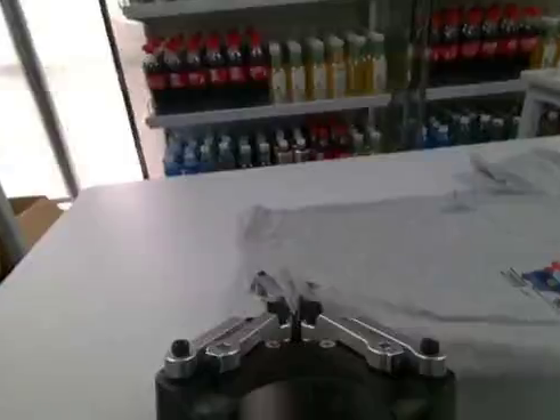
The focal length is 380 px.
Estimate how far from the lens the spot at (521, 332) is. I need it in cm. Format: JSON
Answer: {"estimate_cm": 31}
Work out how far the spot at (225, 39) is from the camera's viewpoint. I need it in cm. Format: JSON
Answer: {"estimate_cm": 137}
Is the spot at (333, 237) more remote from the camera than the spot at (272, 138)? Format: JSON
Answer: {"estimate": false}
What is the depth value of the spot at (43, 217), in cm? Format: JSON
Answer: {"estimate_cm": 188}
